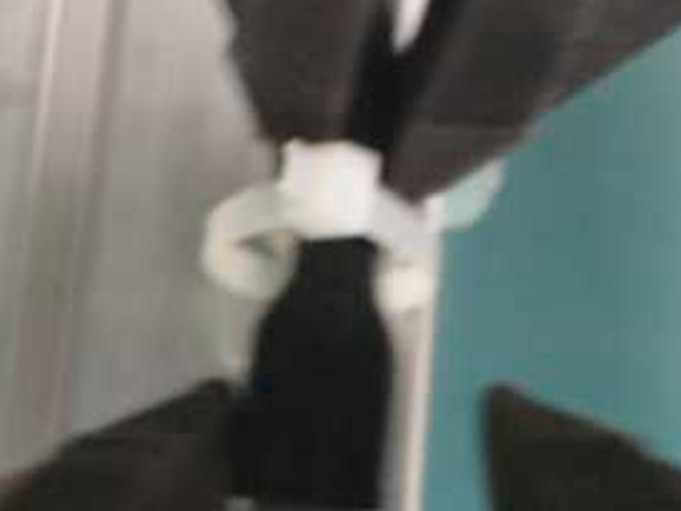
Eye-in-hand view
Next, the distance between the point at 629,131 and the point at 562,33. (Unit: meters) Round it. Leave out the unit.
0.11
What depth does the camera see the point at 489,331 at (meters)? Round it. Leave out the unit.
0.21
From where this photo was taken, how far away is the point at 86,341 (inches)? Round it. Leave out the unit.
7
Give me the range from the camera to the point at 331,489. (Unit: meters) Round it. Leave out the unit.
0.16
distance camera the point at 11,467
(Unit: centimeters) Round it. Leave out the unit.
18
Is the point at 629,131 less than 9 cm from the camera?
No
